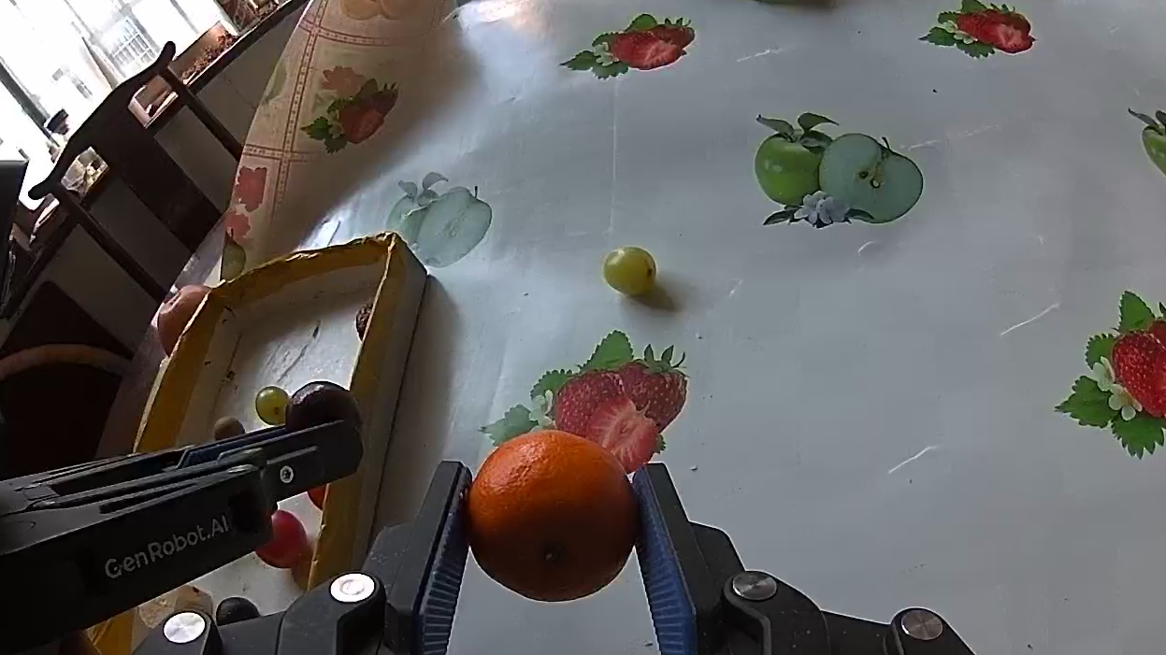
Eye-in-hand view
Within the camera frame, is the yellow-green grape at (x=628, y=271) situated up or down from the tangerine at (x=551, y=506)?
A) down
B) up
B
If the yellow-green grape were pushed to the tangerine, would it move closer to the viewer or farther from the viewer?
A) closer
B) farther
A
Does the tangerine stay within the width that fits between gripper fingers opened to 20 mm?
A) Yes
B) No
B
